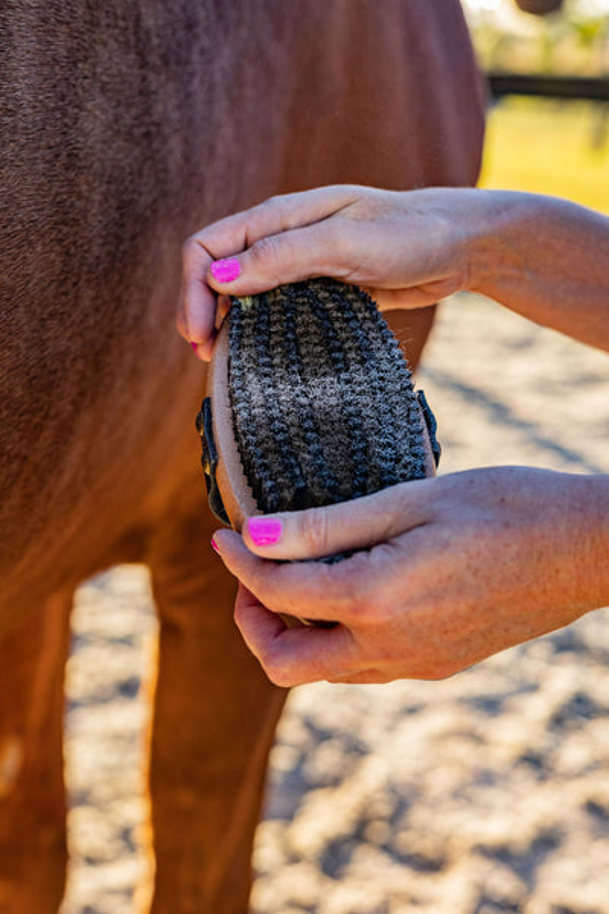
* **the grooming brush camera range:** 60.4 centimeters
* **the point at x=96, y=230 camera range:** 68.7 centimeters
* **the point at x=75, y=369 camera range:** 69.9 centimeters
* **the point at x=364, y=20 camera range:** 84.3 centimeters
